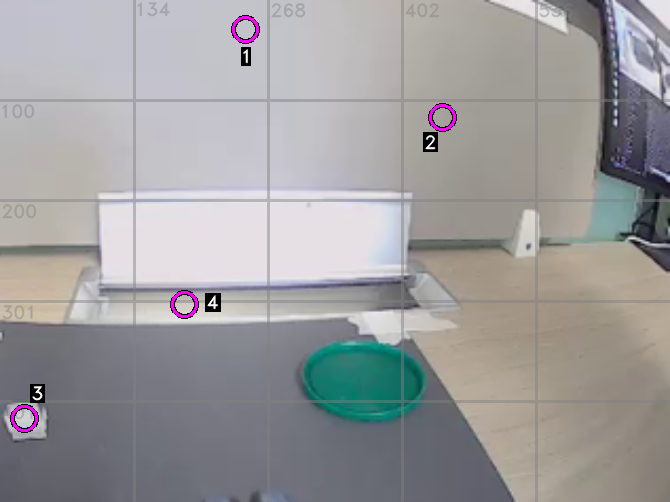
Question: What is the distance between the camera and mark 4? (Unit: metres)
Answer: 0.458

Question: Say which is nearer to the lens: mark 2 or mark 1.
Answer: mark 1

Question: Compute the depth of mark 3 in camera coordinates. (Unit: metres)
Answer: 0.234

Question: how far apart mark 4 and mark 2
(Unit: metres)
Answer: 0.323

